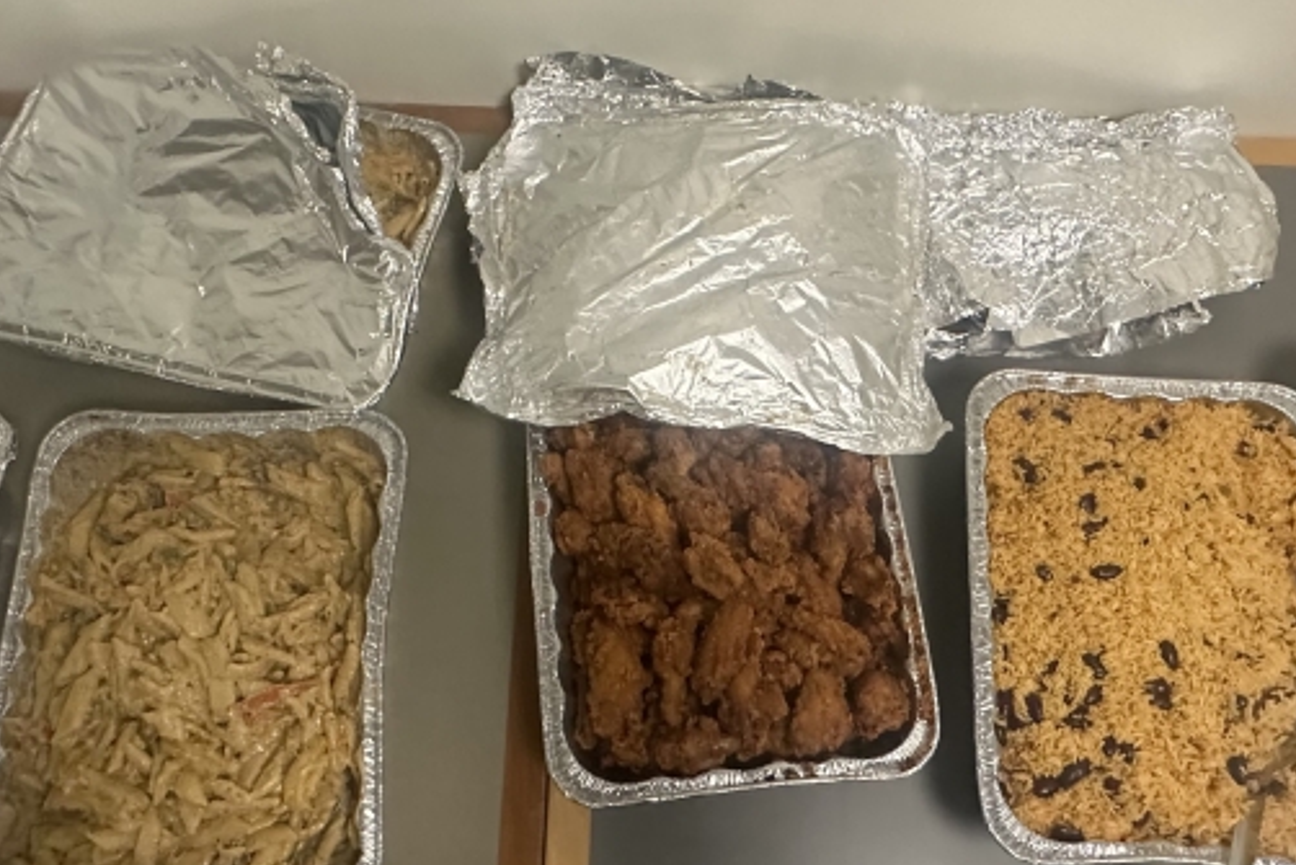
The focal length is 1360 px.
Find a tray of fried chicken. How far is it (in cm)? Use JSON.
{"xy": [721, 613], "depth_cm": 81.6}
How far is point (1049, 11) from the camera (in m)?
0.94
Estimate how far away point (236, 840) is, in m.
0.81
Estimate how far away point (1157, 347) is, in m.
0.99
